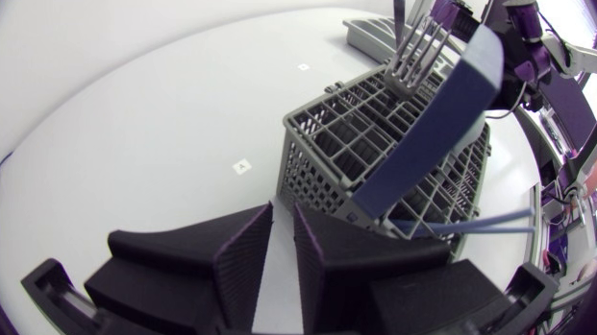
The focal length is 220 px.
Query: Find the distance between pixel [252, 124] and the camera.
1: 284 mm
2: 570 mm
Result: 1
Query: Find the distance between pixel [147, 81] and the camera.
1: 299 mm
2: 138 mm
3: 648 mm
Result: 1
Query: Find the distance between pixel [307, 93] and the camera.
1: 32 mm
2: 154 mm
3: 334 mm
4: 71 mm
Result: 3
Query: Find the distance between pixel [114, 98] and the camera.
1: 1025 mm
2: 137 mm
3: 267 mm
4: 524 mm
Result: 3
